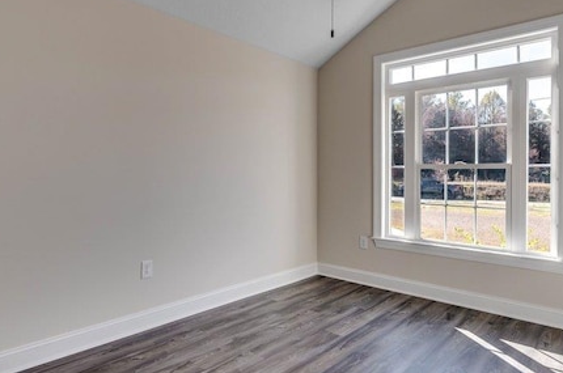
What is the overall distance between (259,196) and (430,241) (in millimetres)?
1642

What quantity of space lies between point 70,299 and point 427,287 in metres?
2.91

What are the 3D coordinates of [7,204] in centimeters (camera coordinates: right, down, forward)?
(-156, 10, 224)

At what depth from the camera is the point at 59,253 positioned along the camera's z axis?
97.3 inches

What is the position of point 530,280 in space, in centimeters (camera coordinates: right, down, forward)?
(193, 72, 313)

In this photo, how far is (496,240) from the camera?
337cm

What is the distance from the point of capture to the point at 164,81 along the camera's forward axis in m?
2.97

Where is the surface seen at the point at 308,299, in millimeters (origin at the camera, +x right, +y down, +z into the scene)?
(240, 1007, 3633)

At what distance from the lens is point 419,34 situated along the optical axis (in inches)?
142

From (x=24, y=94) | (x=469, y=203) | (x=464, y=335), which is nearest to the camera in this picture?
(x=24, y=94)

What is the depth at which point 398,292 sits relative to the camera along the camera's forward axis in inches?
151

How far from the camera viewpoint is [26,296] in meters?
2.35

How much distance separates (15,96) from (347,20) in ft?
9.30

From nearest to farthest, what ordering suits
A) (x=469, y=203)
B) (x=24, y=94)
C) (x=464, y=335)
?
1. (x=24, y=94)
2. (x=464, y=335)
3. (x=469, y=203)

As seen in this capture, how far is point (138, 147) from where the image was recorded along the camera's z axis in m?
2.83

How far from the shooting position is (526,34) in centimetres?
306

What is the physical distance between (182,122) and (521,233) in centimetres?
286

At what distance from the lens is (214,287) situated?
3.42m

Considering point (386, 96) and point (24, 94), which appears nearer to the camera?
point (24, 94)

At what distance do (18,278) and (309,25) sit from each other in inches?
119

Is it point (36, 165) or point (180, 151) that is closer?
point (36, 165)

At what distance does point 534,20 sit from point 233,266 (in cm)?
317

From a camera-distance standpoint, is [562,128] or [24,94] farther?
[562,128]
